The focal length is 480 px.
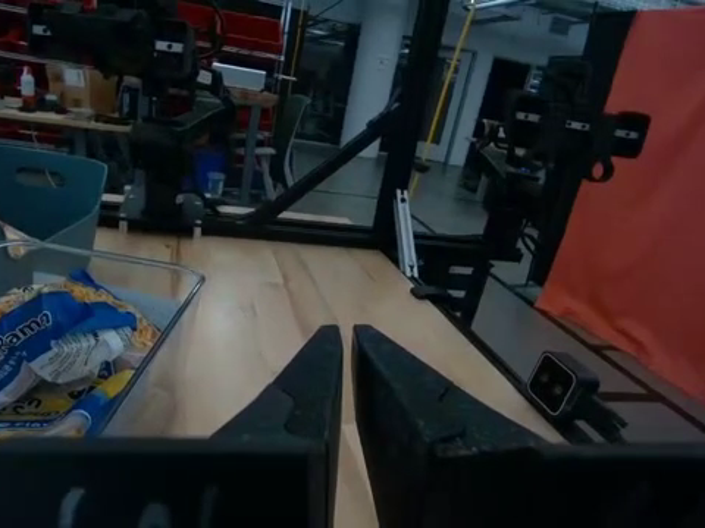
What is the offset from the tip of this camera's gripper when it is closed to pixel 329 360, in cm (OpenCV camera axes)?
(-0.4, -0.3, -2.6)

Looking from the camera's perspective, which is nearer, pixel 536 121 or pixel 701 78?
pixel 536 121

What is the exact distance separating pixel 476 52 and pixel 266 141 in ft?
8.752

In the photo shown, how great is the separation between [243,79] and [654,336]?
8.413 feet

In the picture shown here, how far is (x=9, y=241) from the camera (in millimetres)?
340

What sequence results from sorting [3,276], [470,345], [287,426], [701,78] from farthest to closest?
1. [701,78]
2. [470,345]
3. [3,276]
4. [287,426]

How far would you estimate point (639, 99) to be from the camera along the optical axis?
100.14 inches

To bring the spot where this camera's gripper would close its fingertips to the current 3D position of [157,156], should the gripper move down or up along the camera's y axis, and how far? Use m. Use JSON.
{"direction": "up", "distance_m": 0.175}

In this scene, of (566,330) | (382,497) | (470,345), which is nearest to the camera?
(382,497)

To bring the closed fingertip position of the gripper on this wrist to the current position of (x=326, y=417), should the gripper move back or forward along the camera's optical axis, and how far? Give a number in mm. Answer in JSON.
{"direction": "back", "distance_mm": 46}

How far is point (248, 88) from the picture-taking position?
2.681 m

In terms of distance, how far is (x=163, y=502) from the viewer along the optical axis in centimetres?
3.4

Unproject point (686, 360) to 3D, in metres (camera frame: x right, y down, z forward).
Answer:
(1.529, 0.443, 2.305)

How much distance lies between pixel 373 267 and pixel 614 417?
0.400m

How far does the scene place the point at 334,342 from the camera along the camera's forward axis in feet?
0.308

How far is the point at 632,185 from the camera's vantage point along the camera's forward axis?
2.558 meters

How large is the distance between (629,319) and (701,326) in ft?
1.055

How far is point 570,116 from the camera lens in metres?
0.708

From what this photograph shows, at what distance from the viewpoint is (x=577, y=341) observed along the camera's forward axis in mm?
2600

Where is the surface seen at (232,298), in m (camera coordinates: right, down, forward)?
(-0.140, 0.040, 0.543)

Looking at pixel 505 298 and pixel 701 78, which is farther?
pixel 505 298

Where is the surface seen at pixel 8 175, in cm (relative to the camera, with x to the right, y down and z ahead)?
(-40.1, -10.4, 51.7)

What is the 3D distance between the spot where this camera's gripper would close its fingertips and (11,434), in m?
0.219

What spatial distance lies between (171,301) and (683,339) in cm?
259.0

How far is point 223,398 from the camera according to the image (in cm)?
37.2

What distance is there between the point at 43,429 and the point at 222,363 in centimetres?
19.0

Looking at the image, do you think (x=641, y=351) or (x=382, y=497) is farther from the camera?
(x=641, y=351)
